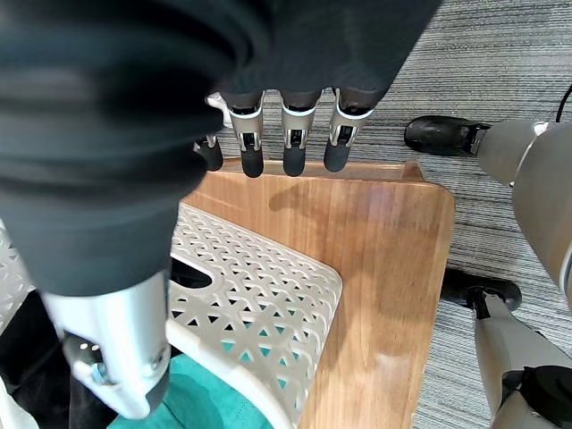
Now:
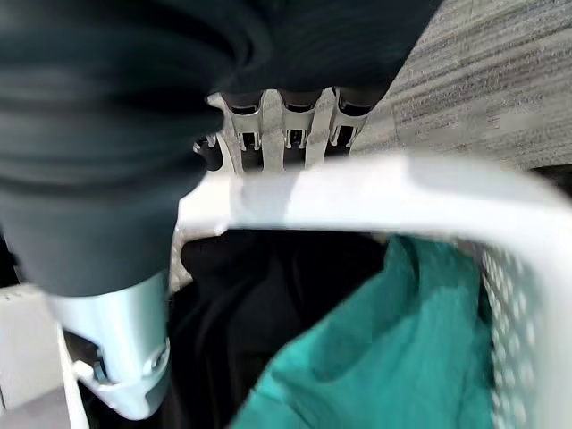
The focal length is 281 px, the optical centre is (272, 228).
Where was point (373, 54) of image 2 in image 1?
on the gripper
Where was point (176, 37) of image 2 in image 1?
on the gripper
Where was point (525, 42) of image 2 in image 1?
out of view
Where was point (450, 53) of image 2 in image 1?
out of view
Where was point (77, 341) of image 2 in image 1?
on the gripper
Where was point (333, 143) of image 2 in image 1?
on the gripper
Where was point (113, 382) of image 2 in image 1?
on the gripper
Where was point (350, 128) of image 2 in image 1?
on the gripper
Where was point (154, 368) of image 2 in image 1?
on the gripper
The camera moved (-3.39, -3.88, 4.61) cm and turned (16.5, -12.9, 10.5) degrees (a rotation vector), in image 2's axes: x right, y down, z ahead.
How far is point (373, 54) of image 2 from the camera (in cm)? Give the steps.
In image 1: it moves with the camera, so can't triangulate
Estimated depth ~ 7.8 cm
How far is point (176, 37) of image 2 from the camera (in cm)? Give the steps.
In image 1: it moves with the camera, so can't triangulate
Estimated depth ~ 4.5 cm
